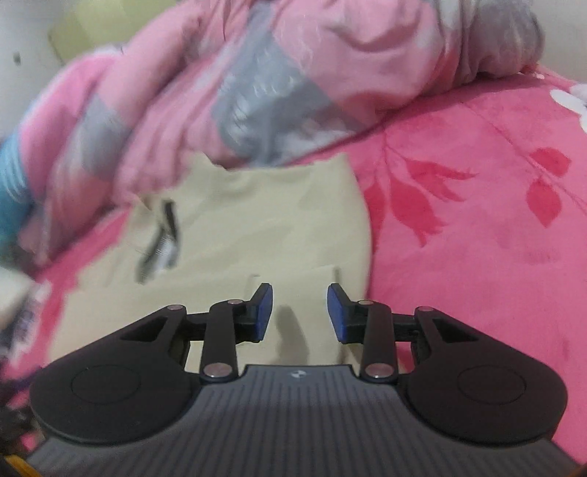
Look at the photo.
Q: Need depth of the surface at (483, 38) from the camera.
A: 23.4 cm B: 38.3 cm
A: A: 23.4 cm
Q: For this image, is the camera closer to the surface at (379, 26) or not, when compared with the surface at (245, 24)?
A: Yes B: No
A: A: Yes
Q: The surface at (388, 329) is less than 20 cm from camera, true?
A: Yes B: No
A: A: Yes
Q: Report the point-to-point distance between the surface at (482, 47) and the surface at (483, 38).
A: 1.5 cm
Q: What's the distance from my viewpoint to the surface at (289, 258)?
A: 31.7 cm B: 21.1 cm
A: B: 21.1 cm
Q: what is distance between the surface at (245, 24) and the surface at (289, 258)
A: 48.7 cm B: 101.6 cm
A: A: 48.7 cm
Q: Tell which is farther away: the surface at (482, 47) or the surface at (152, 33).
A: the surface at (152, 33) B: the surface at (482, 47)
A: A: the surface at (152, 33)
